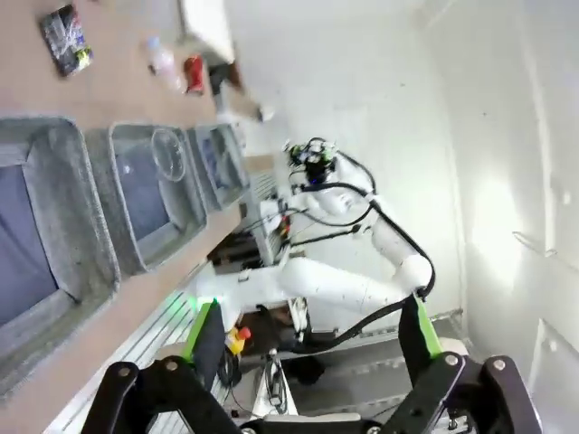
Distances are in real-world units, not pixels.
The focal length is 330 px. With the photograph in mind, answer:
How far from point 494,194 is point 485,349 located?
1878 millimetres

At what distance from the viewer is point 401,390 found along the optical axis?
285.2 cm

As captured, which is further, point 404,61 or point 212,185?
point 404,61

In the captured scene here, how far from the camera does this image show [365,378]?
3176mm

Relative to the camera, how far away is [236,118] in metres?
2.003

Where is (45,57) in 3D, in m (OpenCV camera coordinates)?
(-0.361, -0.239, 0.337)

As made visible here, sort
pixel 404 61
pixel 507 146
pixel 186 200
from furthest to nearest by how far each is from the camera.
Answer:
pixel 404 61
pixel 507 146
pixel 186 200

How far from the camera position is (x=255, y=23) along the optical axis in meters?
2.940

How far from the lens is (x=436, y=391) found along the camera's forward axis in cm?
8.0

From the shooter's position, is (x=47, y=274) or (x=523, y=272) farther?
(x=523, y=272)

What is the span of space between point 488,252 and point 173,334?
3.030 meters

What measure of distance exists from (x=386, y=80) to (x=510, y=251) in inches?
84.55

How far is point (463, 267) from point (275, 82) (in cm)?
306.6

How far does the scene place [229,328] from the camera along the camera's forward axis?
1010 mm

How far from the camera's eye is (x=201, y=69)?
883mm

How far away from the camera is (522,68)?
167.3cm

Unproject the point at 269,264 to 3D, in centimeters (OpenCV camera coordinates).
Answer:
(-15.6, 28.4, 213.8)

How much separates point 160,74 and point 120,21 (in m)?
0.174

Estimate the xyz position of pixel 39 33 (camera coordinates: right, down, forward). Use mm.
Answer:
(-370, -273, 315)

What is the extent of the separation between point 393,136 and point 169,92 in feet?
9.945

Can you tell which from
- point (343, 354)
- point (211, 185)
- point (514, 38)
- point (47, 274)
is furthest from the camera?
point (343, 354)

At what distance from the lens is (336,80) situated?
3288 mm

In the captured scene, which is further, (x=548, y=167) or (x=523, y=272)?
(x=523, y=272)
